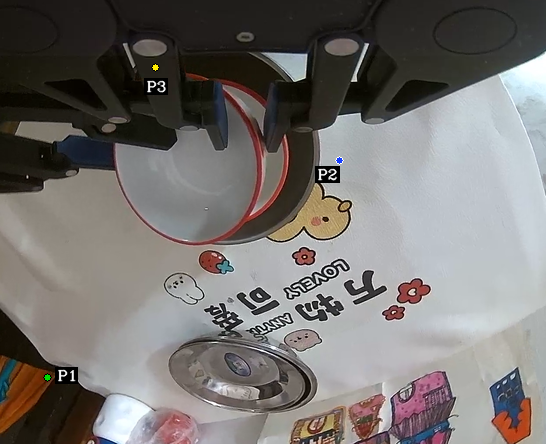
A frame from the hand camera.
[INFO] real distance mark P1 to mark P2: 1.024m
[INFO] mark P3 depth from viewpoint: 0.063m
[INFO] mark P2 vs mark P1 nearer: mark P2
